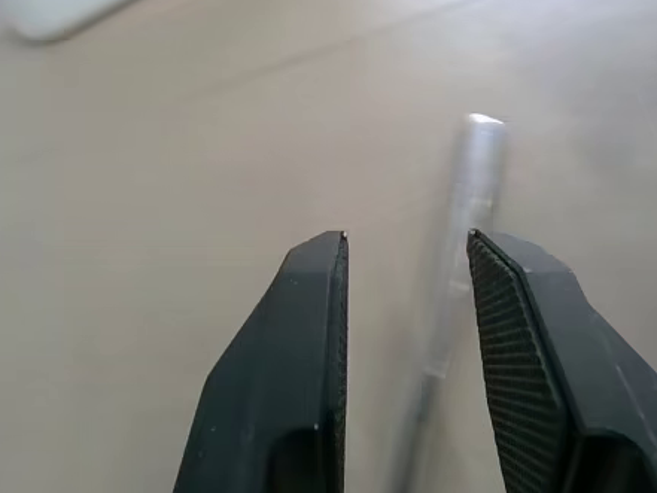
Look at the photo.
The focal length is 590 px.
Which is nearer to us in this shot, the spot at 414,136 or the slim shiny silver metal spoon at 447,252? the slim shiny silver metal spoon at 447,252
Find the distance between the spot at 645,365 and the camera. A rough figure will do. 64 mm
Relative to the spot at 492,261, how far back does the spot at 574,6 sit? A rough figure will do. 118 mm
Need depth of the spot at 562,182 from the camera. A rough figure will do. 153 mm
